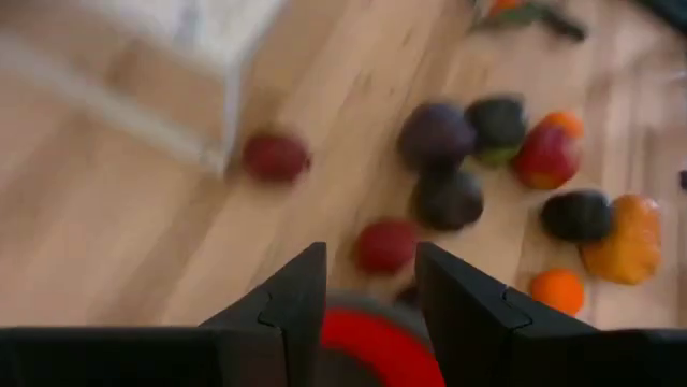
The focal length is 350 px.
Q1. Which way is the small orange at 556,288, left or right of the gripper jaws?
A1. right

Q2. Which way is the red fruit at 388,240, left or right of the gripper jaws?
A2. right

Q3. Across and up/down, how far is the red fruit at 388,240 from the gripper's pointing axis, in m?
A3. right: 0.021 m, then down: 0.062 m

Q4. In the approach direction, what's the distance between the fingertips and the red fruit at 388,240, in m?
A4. about 0.134 m

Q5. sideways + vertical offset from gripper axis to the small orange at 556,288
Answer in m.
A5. right: 0.174 m, then down: 0.123 m

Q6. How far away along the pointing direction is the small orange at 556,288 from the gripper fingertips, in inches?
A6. about 6.3 in

